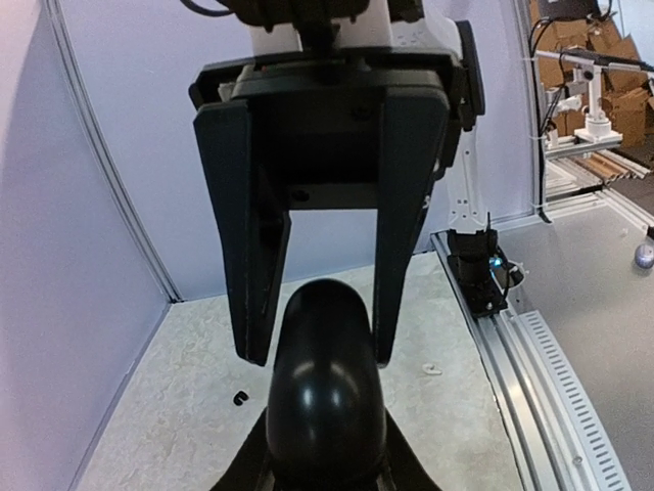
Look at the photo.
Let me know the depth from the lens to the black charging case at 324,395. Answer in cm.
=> 6.3 centimeters.
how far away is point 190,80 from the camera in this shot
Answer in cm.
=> 67.6 centimeters.
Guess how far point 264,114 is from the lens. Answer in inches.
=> 4.3 inches.
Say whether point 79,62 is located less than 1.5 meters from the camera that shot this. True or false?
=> True.
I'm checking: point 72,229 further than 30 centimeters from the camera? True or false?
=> True.
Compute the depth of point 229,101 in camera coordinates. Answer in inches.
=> 4.0 inches.
